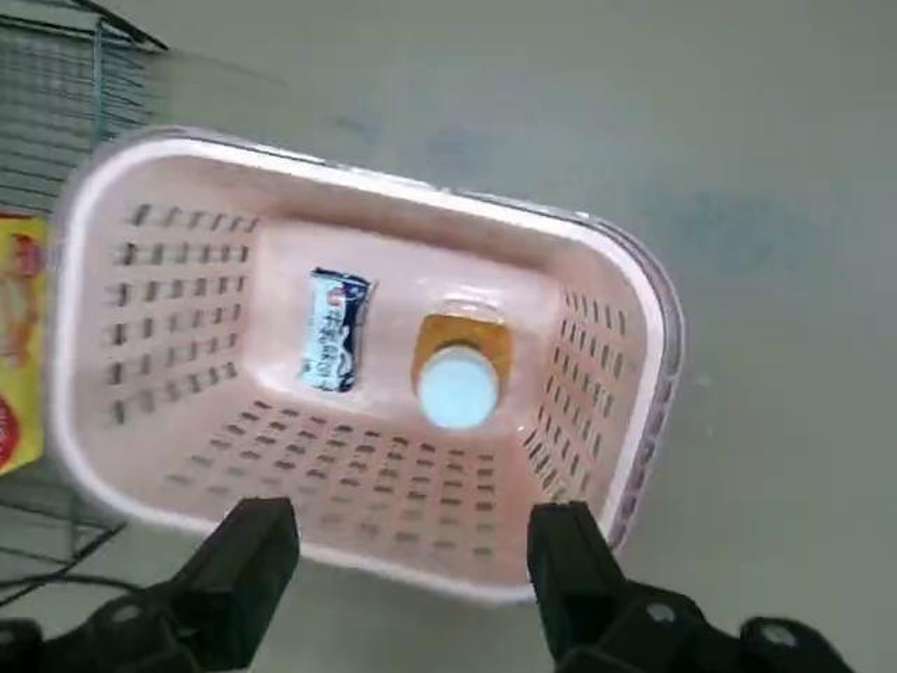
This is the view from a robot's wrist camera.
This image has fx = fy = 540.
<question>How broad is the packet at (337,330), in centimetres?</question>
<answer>The width across the packet at (337,330) works out to 4.0 cm.</answer>
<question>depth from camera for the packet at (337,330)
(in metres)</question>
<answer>The depth of the packet at (337,330) is 0.401 m.</answer>
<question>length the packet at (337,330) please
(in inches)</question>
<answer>Tip to tip, the packet at (337,330) measures about 3.5 in.</answer>
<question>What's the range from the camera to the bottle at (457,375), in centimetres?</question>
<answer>The distance between the lens and the bottle at (457,375) is 26.1 cm.</answer>
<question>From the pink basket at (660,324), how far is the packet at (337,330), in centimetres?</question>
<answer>The direct distance between the pink basket at (660,324) and the packet at (337,330) works out to 23.8 cm.</answer>
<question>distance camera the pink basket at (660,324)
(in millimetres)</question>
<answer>The pink basket at (660,324) is at a depth of 243 mm.</answer>
